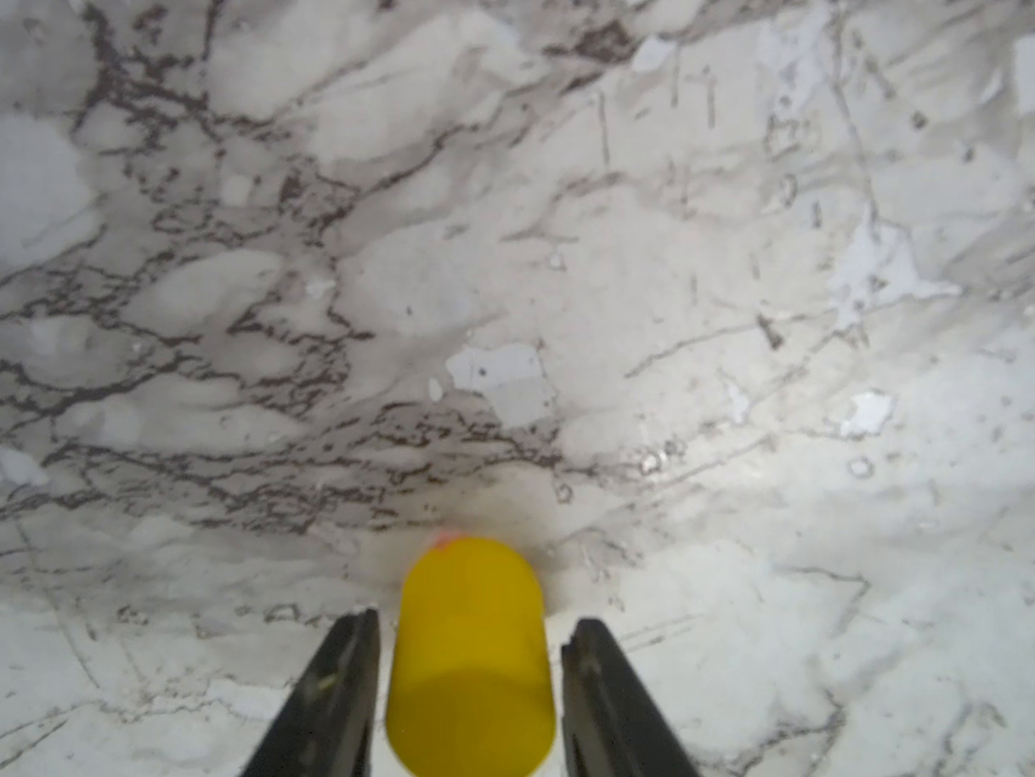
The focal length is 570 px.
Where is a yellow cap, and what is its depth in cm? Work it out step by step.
Pixel: (468, 694)
Edges: (393, 665), (548, 665)
Apparent size = 548 − 393 = 155 px
Physical size ≈ 2.3 cm
Distance = focal length × physical size / apparent size = 570 × 2.3 / 155 = 8.5 cm
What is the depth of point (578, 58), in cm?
8.1
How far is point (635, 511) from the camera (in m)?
0.10
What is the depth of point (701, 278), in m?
0.09
